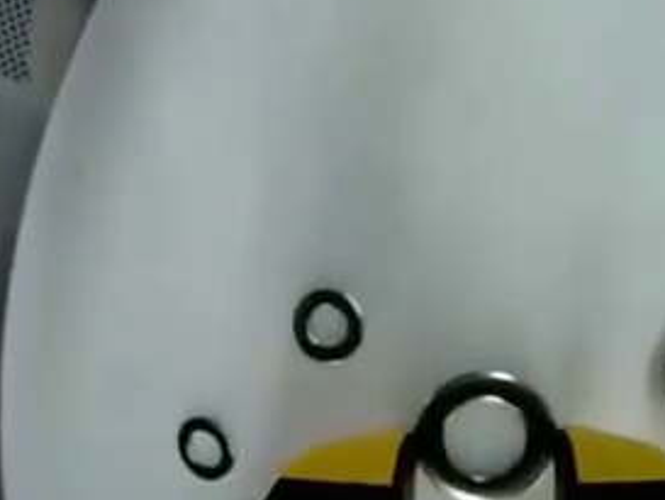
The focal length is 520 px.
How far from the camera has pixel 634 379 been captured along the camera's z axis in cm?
11.4

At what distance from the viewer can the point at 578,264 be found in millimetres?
121

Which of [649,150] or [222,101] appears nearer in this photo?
[649,150]

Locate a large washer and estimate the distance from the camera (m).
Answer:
(483, 437), 0.123 m

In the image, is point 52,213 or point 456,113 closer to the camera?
point 456,113

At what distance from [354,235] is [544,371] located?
0.201 feet

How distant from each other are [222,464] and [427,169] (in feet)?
0.339

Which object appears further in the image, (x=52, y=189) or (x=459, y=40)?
(x=52, y=189)

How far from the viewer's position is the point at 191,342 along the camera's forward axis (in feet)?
0.488

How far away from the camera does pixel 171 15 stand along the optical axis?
16.8cm

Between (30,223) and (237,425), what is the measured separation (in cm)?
11.0

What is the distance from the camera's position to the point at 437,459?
0.407 feet

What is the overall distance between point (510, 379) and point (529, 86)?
8.0 cm

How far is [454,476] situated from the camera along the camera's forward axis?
124 millimetres

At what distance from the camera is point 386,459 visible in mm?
93

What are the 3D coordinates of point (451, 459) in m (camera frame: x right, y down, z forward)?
(0.028, 0.055, 0.125)

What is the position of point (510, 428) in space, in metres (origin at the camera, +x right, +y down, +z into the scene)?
(0.043, 0.047, 0.122)

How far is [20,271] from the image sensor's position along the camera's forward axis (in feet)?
0.570
